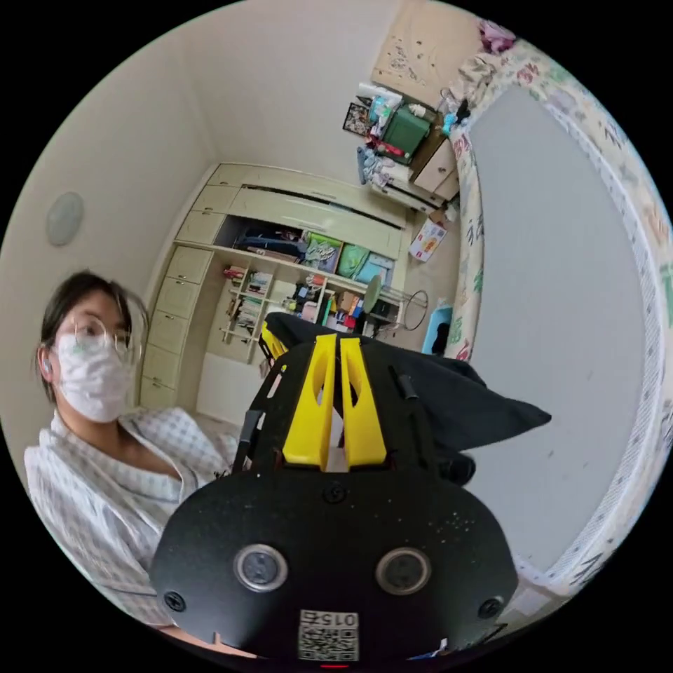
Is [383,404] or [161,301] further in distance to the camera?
[161,301]

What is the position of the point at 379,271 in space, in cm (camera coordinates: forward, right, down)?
(218.1, 49.0, -81.5)

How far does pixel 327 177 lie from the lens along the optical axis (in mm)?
1908

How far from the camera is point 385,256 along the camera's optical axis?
6.898 ft

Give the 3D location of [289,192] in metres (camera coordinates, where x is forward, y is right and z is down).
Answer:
(1.879, -0.566, -1.741)

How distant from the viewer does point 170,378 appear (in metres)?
1.778

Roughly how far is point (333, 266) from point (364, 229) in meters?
0.578

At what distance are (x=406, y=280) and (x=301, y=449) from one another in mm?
2250

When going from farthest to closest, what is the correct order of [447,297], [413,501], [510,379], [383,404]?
1. [447,297]
2. [510,379]
3. [383,404]
4. [413,501]

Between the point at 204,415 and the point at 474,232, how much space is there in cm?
329.4

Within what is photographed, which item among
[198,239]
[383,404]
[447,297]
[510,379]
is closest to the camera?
[383,404]

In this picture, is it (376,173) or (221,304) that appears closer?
(376,173)

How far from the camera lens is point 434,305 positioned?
56.65 inches

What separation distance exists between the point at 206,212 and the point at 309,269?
4.947 ft

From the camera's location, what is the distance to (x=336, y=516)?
0.039m

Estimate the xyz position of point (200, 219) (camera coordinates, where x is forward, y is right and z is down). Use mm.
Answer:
(1724, -1614, -1443)

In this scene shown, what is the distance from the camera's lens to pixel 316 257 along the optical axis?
79.68 inches

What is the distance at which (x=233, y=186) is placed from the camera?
69.37 inches

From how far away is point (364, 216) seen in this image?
202.3cm

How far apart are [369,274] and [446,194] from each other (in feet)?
3.861

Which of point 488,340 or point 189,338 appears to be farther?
point 189,338

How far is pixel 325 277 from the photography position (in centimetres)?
200.1

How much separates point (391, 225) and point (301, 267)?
1198 mm
